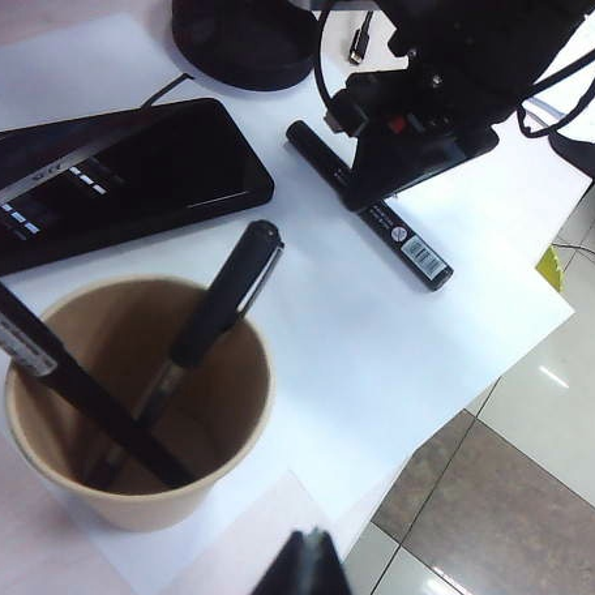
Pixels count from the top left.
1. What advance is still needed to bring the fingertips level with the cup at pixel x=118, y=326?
4.5 inches more.
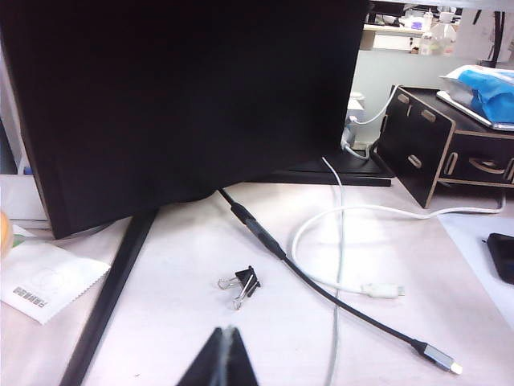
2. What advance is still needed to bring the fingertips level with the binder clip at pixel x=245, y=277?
7.0 inches more.
